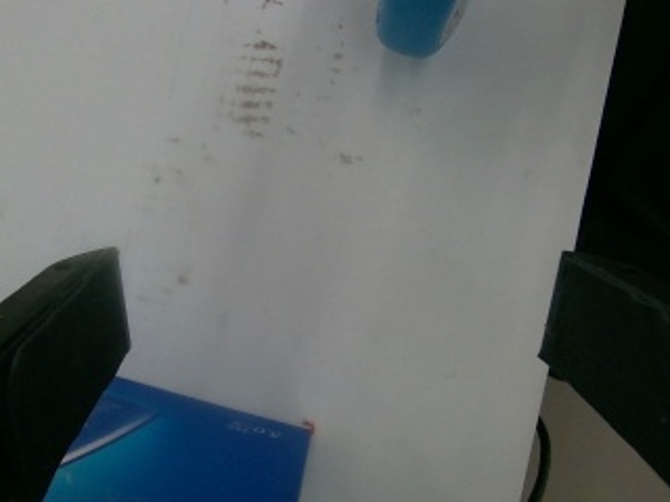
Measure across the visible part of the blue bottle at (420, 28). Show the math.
True size ≈ 4.2 cm
Endpoints: (377, 28), (453, 28)
Size in the image = 453 - 377 = 76 px
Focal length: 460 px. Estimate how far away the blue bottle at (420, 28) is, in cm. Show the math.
Depth = focal length · true size / size in the image = 460 · 4.2 / 76 = 25.4 cm
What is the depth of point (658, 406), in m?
0.067
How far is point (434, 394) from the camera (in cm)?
30.6
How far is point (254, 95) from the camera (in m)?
0.330
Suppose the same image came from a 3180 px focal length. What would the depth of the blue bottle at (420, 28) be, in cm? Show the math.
Depth = focal length · true size / size in the image = 3180 · 4.2 / 76 = 175.7 cm
